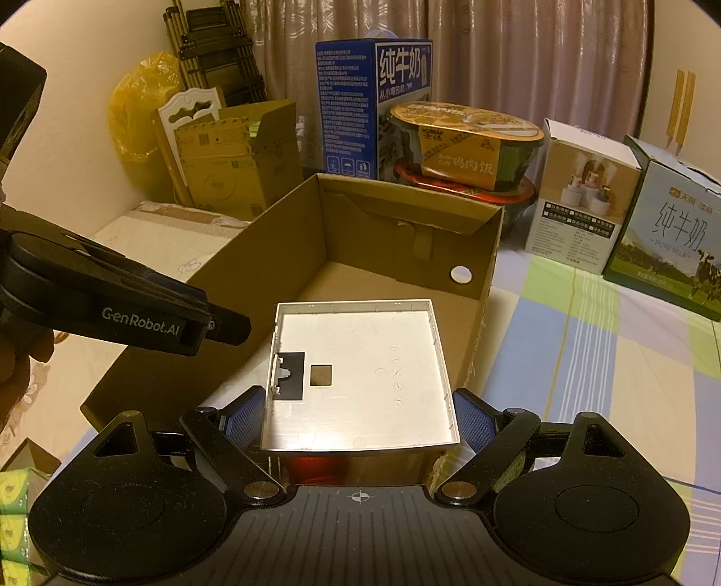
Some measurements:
Which is the closer of the two, the white tray or the box @ (x=589, y=177)? The white tray
What's the straight distance from the box @ (x=589, y=177) over to the white tray @ (x=386, y=397)? 0.395 m
need width of the white tray 0.081 m
